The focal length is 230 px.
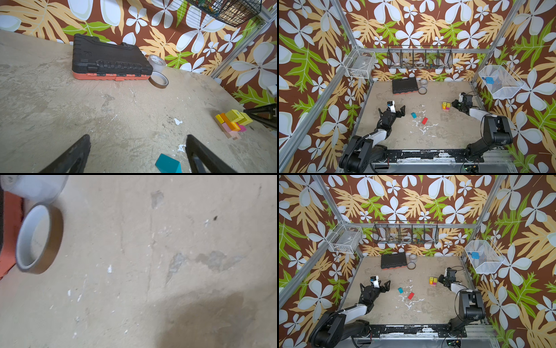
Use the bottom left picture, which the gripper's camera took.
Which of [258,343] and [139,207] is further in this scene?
[139,207]

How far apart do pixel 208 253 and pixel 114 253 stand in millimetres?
114

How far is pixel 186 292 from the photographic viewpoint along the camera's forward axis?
0.18 metres

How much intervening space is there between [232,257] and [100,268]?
0.16 meters

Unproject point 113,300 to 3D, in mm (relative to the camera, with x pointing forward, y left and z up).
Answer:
(247, 22, -37)

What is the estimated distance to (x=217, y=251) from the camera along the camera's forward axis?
17.1 cm

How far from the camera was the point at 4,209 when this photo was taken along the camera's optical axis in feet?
1.35

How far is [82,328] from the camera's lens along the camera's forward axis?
0.896 feet

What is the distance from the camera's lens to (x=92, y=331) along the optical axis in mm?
260

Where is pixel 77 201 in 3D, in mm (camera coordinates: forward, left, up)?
(336, 72, 72)

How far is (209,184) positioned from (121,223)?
108 millimetres

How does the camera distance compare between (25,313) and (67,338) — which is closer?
(67,338)

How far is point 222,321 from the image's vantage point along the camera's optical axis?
0.16 m

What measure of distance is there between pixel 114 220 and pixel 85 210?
6.1 centimetres

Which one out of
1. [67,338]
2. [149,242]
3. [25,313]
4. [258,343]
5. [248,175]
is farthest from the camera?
[25,313]

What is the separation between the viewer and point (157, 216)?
0.23 metres

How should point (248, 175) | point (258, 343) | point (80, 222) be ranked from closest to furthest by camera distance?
1. point (258, 343)
2. point (248, 175)
3. point (80, 222)

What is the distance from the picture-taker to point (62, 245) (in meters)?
0.34

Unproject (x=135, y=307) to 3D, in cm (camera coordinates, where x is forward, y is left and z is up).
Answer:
(22.3, 0.1, -4.0)

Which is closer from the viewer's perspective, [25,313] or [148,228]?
[148,228]

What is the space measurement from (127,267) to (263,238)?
0.450 ft

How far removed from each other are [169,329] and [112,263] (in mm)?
101

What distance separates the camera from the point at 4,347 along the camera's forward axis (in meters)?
0.39
